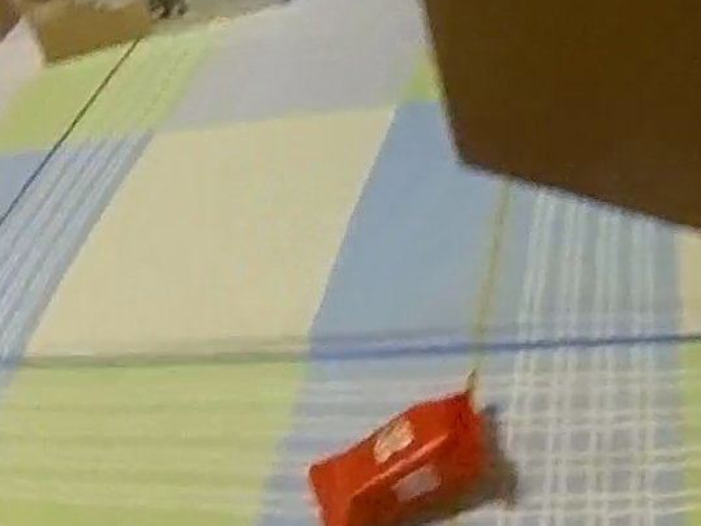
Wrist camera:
* **the red packet width, estimated:** 3.0 cm
* **the red packet span:** 6.1 cm
* **viewer distance to the red packet:** 30.8 cm
